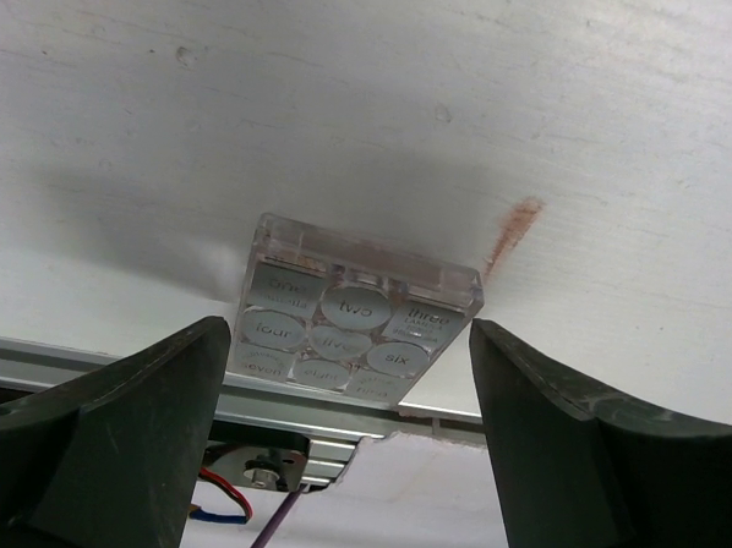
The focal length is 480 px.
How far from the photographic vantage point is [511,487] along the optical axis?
109 millimetres

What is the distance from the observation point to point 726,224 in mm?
122

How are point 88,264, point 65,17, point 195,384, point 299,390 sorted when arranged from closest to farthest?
1. point 65,17
2. point 195,384
3. point 88,264
4. point 299,390

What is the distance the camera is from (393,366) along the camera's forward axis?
5.96 inches

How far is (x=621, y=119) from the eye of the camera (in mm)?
102

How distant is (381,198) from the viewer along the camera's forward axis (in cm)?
12.3

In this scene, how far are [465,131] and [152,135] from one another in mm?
73

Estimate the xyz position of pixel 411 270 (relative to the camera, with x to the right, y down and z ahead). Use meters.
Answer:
(0.013, -0.001, 0.132)

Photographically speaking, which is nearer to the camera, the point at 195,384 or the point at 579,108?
the point at 579,108

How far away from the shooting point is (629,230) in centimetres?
12.6

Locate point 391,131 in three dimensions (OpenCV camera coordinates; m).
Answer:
(0.006, -0.032, 0.108)

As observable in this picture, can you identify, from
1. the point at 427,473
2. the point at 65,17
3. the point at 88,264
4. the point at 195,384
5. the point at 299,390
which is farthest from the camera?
the point at 427,473

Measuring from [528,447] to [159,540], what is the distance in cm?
8.1

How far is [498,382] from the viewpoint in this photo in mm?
118

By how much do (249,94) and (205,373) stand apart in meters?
0.074

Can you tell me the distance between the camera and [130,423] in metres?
0.090

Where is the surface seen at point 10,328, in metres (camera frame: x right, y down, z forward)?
(-0.138, 0.021, 0.184)

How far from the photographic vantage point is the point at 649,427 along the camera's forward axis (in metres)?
0.065

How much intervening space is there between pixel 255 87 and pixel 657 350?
6.15 inches

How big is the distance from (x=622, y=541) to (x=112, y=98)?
126 millimetres

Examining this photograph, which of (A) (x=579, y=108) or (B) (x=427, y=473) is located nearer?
(A) (x=579, y=108)
